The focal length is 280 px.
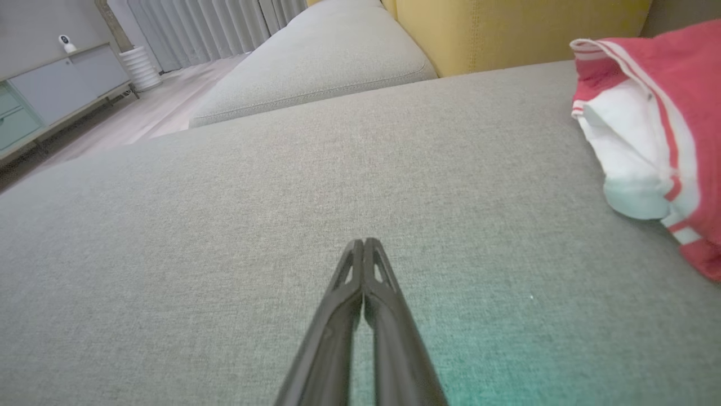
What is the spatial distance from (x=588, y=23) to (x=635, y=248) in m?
0.49

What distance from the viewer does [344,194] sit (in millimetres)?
192

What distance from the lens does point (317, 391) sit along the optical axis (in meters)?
0.06

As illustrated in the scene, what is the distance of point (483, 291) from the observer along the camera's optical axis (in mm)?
131

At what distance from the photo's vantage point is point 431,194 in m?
0.18

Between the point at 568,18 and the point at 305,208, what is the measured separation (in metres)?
0.52

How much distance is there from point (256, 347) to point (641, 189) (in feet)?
0.66

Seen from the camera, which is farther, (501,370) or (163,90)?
(163,90)

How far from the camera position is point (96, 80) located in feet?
7.12

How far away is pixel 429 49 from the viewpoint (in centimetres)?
65.3

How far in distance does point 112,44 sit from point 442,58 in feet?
11.51

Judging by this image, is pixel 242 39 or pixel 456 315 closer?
pixel 456 315

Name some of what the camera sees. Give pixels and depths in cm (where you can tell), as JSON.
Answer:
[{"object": "grey cabinet", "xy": [50, 89]}, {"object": "garment", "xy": [664, 129], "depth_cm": 13.1}]

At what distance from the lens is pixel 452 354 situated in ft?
0.38

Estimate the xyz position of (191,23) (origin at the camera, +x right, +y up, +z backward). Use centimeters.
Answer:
(-193.2, 231.2, -306.9)

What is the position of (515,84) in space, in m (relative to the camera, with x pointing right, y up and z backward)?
(0.163, 0.149, -0.288)

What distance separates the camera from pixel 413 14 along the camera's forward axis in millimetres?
826

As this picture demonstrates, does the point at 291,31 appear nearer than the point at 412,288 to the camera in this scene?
No
